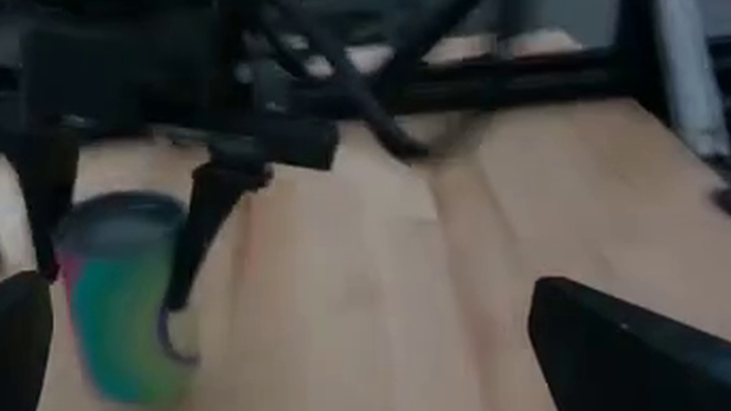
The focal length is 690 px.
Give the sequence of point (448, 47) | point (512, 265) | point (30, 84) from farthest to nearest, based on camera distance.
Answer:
point (448, 47)
point (512, 265)
point (30, 84)

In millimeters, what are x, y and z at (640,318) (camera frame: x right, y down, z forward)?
(36, 15, 99)

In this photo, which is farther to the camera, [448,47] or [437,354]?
[448,47]

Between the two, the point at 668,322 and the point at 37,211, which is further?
the point at 37,211

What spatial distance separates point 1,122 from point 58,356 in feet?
0.551

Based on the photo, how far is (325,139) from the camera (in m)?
0.287

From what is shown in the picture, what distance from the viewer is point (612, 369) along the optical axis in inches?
3.86

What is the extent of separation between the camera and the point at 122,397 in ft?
1.097

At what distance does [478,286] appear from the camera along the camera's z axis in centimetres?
43.0

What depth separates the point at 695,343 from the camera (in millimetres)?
91

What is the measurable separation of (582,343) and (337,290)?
0.329 m

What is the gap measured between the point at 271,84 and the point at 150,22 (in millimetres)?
422

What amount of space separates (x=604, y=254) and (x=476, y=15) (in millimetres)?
246

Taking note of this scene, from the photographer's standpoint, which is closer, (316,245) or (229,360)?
(229,360)

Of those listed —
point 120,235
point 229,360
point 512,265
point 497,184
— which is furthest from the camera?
point 497,184

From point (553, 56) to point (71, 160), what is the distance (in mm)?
514

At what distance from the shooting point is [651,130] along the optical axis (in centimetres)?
59.3

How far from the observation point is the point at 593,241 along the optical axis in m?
0.466

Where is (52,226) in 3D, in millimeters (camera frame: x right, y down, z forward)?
(-146, 10, 303)

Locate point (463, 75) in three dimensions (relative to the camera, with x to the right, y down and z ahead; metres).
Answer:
(0.088, -0.122, 0.668)

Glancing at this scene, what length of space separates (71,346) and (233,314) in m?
0.099

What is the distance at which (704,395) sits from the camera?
0.276 ft

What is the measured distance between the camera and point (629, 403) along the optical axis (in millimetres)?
95
